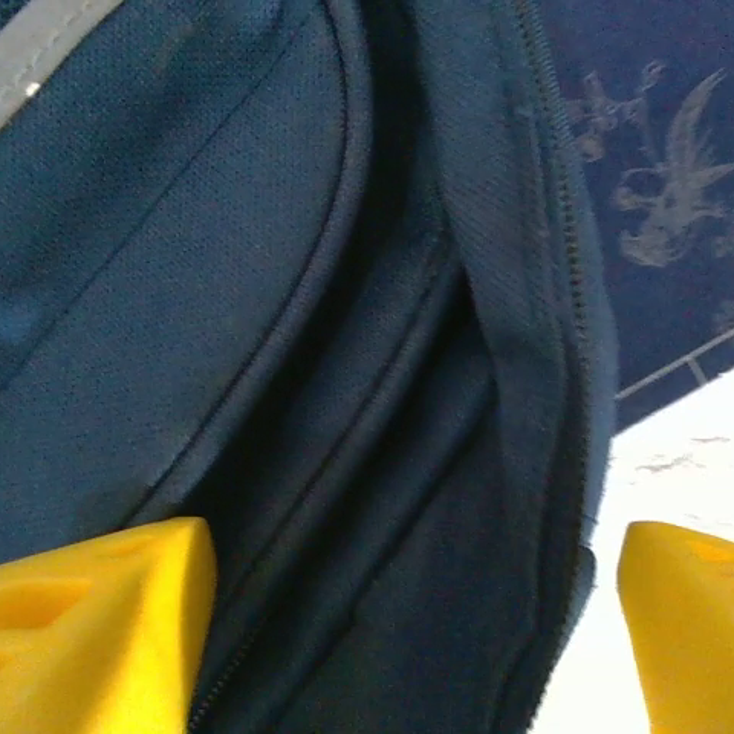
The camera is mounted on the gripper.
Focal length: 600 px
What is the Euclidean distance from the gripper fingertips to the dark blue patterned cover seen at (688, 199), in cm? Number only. 11.7
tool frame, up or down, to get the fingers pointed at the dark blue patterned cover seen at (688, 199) up
